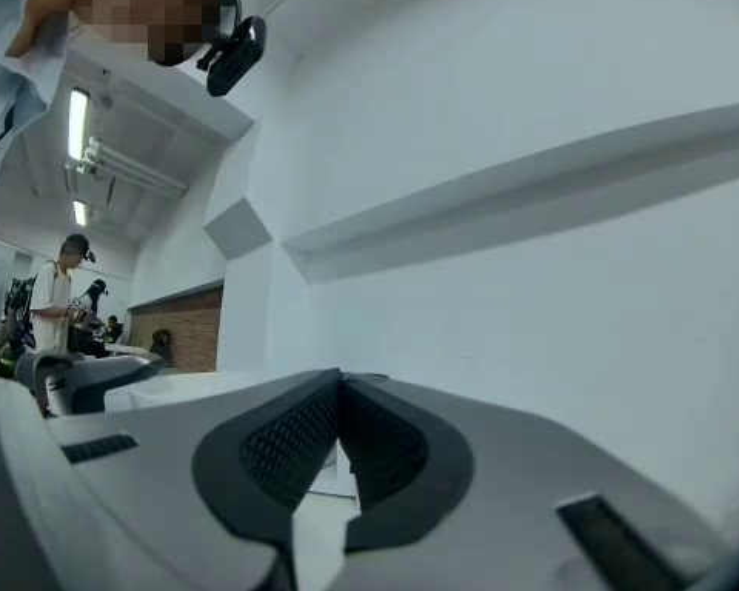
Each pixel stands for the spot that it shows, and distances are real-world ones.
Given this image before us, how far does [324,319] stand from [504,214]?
703 mm

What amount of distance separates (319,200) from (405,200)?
32.5 cm

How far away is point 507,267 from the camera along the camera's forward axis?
592 mm

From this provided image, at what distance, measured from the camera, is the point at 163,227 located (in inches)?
90.36

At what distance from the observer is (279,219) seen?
0.853m

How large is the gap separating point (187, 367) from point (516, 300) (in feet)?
6.992

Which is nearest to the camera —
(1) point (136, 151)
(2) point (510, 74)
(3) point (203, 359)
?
(2) point (510, 74)

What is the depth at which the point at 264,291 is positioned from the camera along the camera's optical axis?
0.800 m

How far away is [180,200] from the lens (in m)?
2.097

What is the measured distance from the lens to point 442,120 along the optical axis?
56.1 centimetres

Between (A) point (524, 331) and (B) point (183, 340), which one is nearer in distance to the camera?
(A) point (524, 331)

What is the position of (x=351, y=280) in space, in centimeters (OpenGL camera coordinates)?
(-6.4, 5.2, -84.0)

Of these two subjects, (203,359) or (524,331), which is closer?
(524,331)

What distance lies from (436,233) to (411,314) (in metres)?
0.264

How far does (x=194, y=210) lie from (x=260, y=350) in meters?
1.824

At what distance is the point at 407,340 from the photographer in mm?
709

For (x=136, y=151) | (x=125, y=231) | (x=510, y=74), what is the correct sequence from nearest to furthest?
(x=510, y=74) → (x=136, y=151) → (x=125, y=231)

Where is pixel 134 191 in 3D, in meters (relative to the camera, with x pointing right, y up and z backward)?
(-3.304, 1.350, -2.067)

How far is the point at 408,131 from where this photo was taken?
616mm

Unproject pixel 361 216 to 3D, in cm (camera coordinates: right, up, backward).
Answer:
(-2.3, 24.7, -69.4)

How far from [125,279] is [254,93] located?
4383 millimetres

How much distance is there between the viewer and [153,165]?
185.4cm

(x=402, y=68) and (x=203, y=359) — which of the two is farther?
(x=203, y=359)
